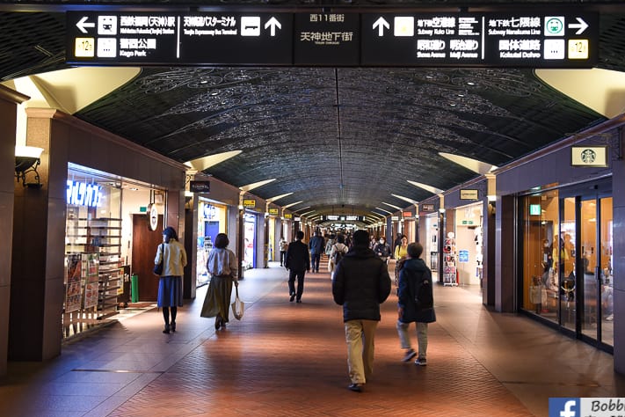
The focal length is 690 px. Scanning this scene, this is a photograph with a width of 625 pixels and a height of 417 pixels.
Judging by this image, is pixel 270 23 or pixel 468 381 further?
pixel 468 381

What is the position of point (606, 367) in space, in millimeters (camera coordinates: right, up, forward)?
(3874, -2093, 9156)

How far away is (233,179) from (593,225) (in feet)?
46.8

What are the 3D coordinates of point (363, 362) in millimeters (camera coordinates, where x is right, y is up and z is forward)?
(568, -1718, 7718)

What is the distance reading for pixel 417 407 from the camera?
6.76m

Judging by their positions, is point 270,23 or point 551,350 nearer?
point 270,23

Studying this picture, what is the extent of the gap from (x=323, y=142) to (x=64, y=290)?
9.73 m

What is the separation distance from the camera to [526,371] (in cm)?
866

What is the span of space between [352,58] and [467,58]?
35.9 inches

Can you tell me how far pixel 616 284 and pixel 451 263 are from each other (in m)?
14.5

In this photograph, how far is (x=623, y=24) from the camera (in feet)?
21.2

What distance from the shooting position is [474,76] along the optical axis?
31.6 ft

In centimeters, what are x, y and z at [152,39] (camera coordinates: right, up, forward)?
(-131, 139, 564)

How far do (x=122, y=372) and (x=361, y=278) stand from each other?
3.07 meters

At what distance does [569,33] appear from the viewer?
548cm

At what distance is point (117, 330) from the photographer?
11639 millimetres

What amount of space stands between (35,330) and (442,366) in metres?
5.25

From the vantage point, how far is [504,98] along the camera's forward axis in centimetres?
1048

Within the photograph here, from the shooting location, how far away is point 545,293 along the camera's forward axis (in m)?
13.7

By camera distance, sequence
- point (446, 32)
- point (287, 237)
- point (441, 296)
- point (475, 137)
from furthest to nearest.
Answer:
point (287, 237) > point (441, 296) > point (475, 137) > point (446, 32)

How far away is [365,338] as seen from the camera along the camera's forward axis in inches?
298

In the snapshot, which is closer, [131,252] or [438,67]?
[438,67]

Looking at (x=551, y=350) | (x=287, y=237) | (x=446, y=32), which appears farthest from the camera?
(x=287, y=237)
